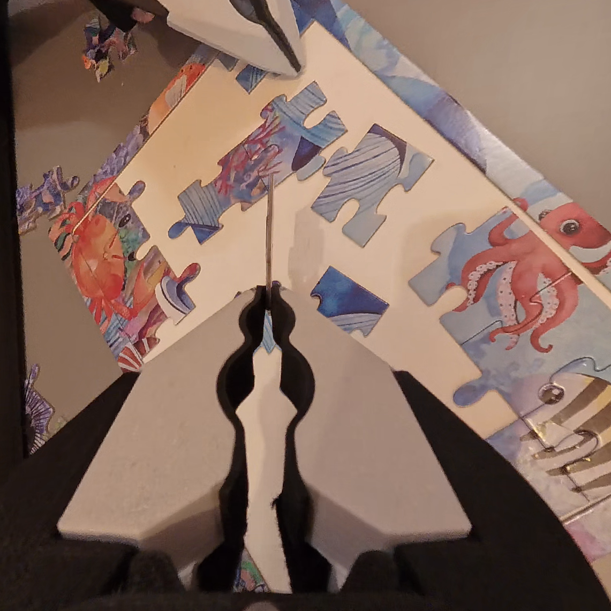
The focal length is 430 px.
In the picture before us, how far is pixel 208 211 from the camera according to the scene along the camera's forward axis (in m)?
0.237

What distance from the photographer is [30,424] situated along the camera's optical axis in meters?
0.265

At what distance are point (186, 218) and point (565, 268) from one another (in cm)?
18.1

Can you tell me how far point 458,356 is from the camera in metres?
0.181

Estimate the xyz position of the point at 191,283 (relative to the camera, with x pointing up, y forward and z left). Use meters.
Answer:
(0.011, 0.234, 0.065)

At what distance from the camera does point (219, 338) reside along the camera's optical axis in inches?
4.07

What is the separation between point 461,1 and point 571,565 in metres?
0.220

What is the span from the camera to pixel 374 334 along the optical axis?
0.639 feet

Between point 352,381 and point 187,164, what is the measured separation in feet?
0.646

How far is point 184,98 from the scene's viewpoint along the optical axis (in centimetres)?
25.3

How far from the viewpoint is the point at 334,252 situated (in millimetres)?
207

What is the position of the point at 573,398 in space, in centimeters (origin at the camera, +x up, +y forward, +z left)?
(-3.5, 16.6, -9.6)

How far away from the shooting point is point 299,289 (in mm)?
211

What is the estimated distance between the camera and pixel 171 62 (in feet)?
0.853

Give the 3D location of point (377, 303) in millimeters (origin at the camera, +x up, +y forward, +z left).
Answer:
(0, 196, -30)
